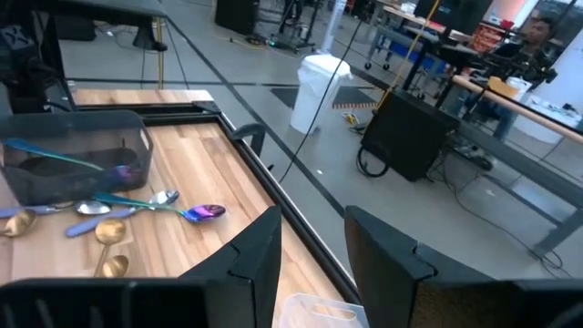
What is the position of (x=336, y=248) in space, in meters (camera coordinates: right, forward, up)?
(0.272, 1.730, -0.484)

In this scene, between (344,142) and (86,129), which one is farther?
(344,142)

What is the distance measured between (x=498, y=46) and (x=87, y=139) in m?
3.041

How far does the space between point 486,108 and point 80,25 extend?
4.109 metres

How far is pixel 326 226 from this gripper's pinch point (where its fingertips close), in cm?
179.4

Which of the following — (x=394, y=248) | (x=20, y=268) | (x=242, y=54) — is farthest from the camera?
(x=242, y=54)

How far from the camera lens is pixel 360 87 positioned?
14.447 feet

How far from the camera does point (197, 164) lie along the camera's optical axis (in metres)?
0.625

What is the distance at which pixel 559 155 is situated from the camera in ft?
10.539

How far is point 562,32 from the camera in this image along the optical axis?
261.9 centimetres

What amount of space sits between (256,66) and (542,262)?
3.525 meters

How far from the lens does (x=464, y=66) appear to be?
8.472 feet

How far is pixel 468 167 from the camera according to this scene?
2691 millimetres

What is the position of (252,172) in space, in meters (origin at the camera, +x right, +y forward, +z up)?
(-0.082, 0.653, -0.016)

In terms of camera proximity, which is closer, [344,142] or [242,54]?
[344,142]

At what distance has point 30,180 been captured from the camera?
0.408 metres

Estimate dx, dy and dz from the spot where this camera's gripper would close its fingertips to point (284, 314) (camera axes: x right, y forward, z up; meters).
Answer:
(-0.018, 0.307, -0.192)

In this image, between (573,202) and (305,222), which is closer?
(305,222)

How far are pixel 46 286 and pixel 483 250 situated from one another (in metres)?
2.527

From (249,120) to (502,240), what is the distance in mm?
2255

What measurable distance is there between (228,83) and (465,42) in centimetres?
236.4

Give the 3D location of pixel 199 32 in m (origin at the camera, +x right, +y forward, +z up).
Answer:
(-1.377, 4.443, 2.014)

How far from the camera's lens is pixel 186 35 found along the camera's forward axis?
4081mm

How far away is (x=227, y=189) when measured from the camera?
23.22 inches

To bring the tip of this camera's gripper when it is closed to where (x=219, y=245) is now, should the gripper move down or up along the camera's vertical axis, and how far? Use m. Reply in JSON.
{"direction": "down", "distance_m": 0.111}

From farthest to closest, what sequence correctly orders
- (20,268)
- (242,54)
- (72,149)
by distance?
(242,54)
(72,149)
(20,268)

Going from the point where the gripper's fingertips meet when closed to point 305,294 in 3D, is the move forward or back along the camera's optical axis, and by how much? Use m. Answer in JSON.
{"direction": "forward", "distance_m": 0.331}
